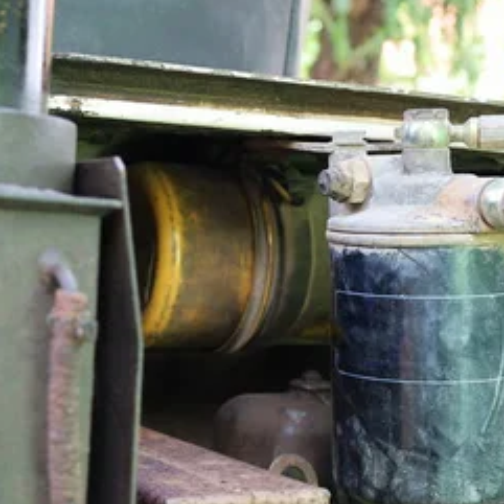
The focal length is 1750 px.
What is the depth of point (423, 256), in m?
0.801
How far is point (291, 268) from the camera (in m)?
0.942
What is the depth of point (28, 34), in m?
0.703
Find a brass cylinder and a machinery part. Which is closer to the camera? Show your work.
Brass cylinder: pixel (226, 260), depth: about 93.0 cm
Machinery part: pixel (427, 333), depth: about 80.3 cm
Compare the depths: 80.3 < 93.0
Closer to the camera: machinery part
